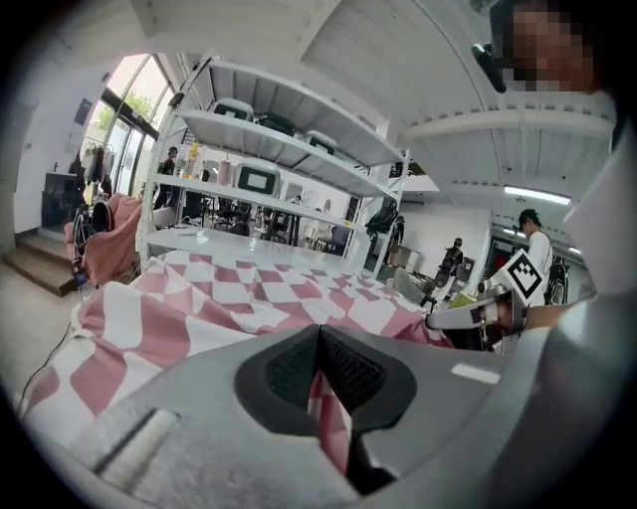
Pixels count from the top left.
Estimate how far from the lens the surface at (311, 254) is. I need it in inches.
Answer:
63.0 inches
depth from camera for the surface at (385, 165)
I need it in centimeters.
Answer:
179.2 centimeters
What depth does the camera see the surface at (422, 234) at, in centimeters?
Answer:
439.9 centimeters
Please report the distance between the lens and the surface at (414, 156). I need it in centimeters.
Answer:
219.6 centimeters
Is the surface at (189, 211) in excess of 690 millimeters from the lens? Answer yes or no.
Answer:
yes
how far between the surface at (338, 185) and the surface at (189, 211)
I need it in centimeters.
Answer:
196.9 centimeters
